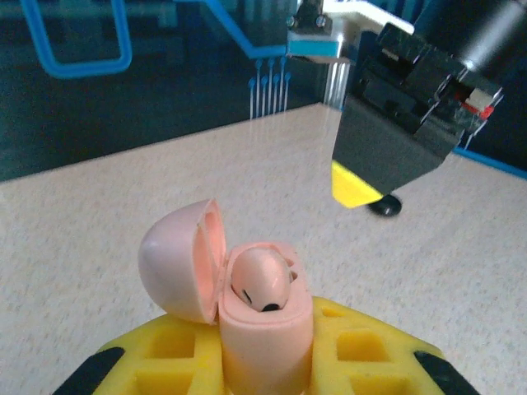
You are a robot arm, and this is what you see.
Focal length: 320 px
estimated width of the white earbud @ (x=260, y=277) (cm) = 1.3
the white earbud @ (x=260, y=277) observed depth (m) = 0.064
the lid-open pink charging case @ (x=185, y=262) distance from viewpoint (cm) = 5.9
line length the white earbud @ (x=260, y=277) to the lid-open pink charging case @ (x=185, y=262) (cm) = 1.5
